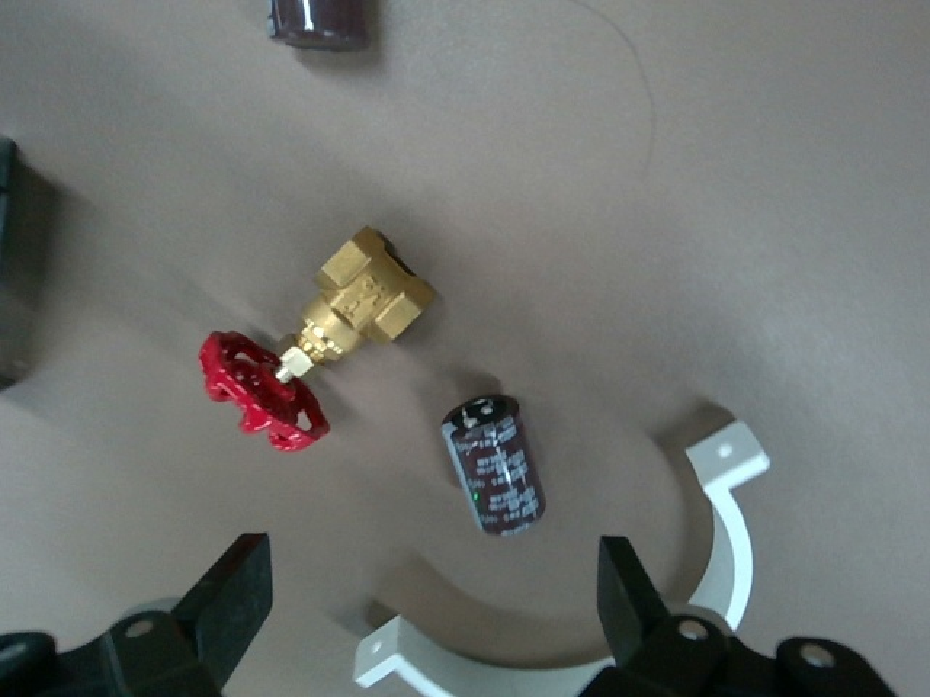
To keep a tool well away from the dark electrolytic capacitor, on which side of the white curved bracket should it wait, right or left in the image?
=> right
Turning the image 90 degrees counterclockwise, in which half would the red handwheel land, top or bottom?
=> bottom
From the viewpoint of someone standing in front of the camera but facing away from the lens, on which side, right or left, does the white curved bracket sit relative to the dark electrolytic capacitor?
=> right
If the red handwheel were slid straight up to the top edge of the photo, would it still be in the left half?
=> yes
